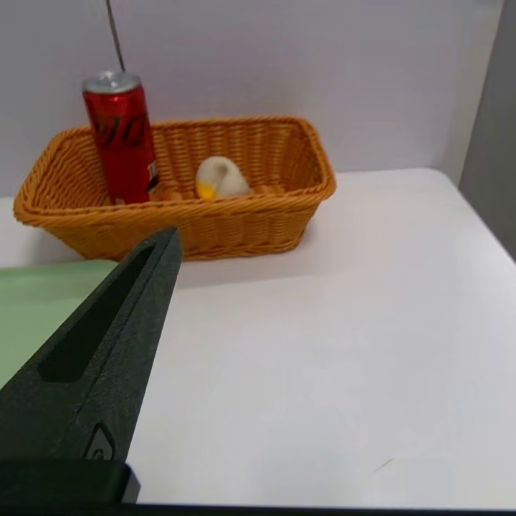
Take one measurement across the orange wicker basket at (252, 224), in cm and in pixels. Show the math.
Actual size ≈ 28.2 cm
Opposite edges: (15, 199), (334, 183)
Size in pixels = sqrt((334 - 15)^2 + (199 - 183)^2) = 319 px
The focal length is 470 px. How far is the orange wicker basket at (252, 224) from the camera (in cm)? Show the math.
Depth = focal length * actual size / size in pixels = 470 * 28.2 / 319 = 41.5 cm
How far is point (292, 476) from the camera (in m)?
0.311
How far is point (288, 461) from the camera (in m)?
0.319
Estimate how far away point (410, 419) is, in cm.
34.6
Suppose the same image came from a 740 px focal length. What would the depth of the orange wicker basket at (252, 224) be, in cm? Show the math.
Depth = focal length * actual size / size in pixels = 740 * 28.2 / 319 = 65.4 cm
